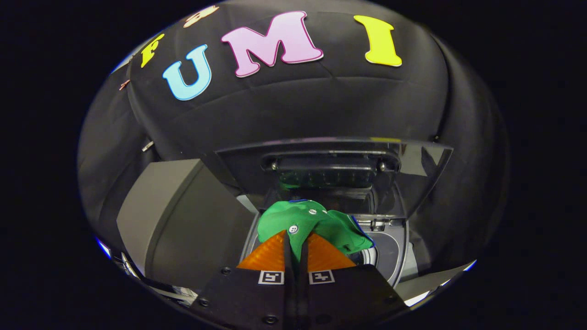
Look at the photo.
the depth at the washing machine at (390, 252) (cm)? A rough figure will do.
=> About 23 centimeters
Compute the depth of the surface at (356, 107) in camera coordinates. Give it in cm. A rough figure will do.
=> About 55 centimeters
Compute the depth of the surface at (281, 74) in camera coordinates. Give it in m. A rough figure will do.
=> About 0.47 meters
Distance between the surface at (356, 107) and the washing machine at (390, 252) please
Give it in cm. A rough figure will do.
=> About 61 centimeters
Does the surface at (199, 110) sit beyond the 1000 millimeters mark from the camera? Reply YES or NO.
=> NO
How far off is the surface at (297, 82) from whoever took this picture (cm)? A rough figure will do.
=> About 49 centimeters
